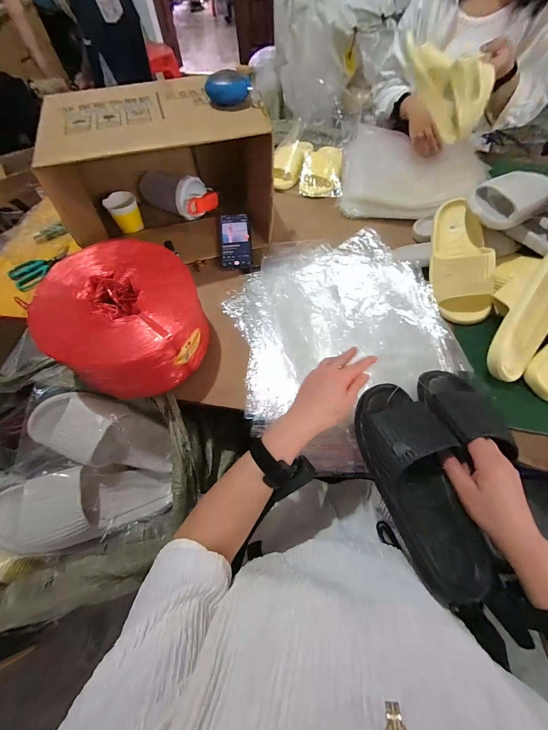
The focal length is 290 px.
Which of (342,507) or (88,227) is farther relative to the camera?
(88,227)

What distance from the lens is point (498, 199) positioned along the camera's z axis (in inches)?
21.50

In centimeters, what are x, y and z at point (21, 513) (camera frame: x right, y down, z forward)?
(-38.6, 22.7, 43.9)

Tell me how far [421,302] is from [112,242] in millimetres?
598

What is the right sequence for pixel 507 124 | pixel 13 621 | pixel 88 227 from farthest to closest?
1. pixel 507 124
2. pixel 88 227
3. pixel 13 621

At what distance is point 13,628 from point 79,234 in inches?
26.66

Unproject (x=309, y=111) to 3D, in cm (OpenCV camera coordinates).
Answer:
(26.0, -184.1, 208.4)

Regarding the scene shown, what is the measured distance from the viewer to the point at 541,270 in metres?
0.494

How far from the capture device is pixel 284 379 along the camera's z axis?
0.514 meters

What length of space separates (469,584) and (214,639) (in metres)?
0.287

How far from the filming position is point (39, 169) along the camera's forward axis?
47.8 cm

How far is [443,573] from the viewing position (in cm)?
33.2

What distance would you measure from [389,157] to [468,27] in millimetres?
393

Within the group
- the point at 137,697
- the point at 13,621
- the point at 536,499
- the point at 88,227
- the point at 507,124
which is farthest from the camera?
the point at 536,499

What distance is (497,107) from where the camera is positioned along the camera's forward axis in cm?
84.2

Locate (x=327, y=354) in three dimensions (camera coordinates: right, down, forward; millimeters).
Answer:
(99, -20, 534)

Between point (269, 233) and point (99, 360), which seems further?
point (269, 233)

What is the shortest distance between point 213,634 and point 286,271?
57.9cm

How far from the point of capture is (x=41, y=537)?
0.434 m

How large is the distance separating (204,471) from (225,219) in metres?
0.588

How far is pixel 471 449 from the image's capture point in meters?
0.365

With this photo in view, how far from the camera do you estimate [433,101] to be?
74.0cm

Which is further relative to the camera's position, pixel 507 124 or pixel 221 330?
pixel 507 124
